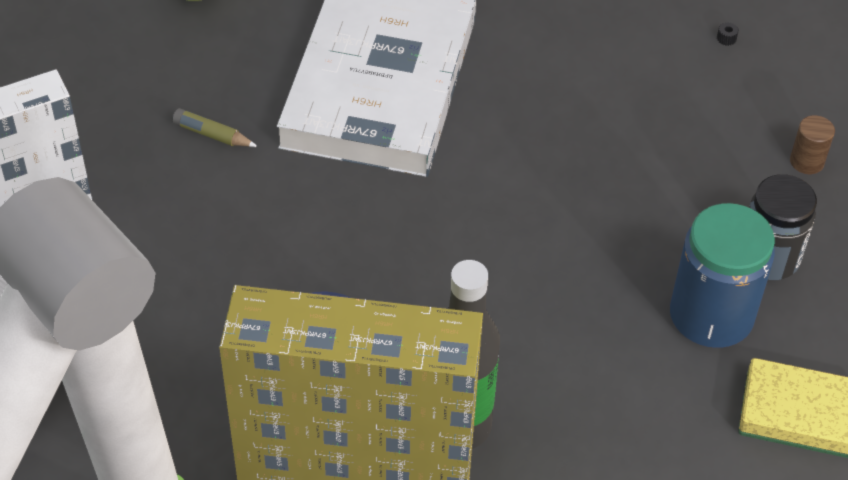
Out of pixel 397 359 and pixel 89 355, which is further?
pixel 397 359

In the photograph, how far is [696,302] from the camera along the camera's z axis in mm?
1580

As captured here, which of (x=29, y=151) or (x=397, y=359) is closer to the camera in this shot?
(x=397, y=359)

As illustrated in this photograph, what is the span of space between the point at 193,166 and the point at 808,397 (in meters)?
0.660

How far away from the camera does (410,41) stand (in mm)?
1820

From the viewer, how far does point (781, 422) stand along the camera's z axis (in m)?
1.547

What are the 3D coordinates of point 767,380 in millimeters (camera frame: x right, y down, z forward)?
(319, 130, 1575)

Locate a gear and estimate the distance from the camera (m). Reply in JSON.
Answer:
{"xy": [727, 34], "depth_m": 1.864}

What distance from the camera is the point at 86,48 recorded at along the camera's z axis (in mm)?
1852

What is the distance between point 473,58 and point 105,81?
398 millimetres

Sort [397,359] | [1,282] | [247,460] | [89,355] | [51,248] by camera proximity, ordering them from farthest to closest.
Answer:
[1,282], [247,460], [397,359], [89,355], [51,248]

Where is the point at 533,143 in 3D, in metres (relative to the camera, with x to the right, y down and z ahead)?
(0.115, -0.101, 1.782)

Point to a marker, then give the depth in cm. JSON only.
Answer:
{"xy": [210, 128], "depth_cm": 176.4}

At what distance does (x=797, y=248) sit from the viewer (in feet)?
5.372

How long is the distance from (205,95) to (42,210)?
33.90 inches

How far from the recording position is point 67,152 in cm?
163.0

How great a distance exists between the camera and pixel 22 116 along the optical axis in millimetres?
1567

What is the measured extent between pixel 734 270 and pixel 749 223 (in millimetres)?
54

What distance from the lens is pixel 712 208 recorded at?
156.6cm
